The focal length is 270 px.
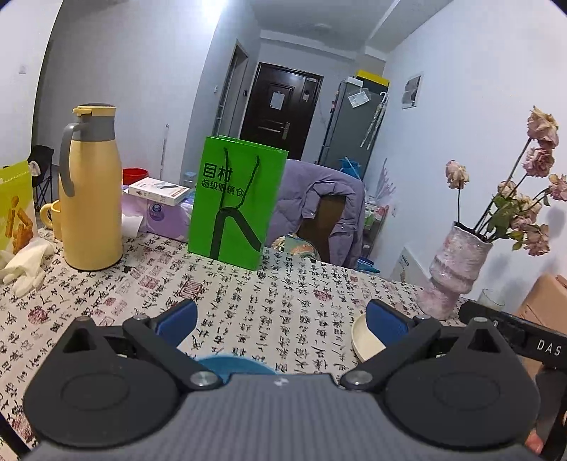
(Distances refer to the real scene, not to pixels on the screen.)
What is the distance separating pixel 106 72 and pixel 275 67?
296.8cm

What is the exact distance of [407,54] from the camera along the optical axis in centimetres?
210.6

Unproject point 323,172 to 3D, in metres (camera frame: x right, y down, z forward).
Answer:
(0.203, -0.309, 1.253)

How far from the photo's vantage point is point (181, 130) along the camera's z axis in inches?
99.47

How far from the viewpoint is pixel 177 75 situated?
7.494 feet

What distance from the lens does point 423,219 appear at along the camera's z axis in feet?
4.82

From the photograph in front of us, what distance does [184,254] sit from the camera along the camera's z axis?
60.0 cm

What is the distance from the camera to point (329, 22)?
108.23 inches

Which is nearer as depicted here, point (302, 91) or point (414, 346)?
point (414, 346)

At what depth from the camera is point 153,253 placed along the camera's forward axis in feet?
1.81

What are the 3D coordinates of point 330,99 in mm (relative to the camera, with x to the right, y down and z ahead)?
(878, -2455, 4261)

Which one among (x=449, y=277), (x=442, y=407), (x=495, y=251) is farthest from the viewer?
(x=495, y=251)

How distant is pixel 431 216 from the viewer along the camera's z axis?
4.539 ft

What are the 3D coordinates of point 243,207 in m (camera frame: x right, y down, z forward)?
(-0.082, -0.063, 0.566)

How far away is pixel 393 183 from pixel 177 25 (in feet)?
9.14

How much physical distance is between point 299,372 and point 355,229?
916mm

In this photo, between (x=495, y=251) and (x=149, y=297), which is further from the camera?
(x=495, y=251)

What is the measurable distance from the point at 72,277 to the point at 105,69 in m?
3.28

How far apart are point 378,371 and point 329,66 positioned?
5077 mm

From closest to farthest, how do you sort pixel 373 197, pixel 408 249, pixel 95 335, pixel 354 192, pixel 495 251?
pixel 95 335 → pixel 495 251 → pixel 354 192 → pixel 408 249 → pixel 373 197

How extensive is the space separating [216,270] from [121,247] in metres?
0.23

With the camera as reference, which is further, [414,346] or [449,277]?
[449,277]

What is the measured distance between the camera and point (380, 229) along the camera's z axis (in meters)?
2.11
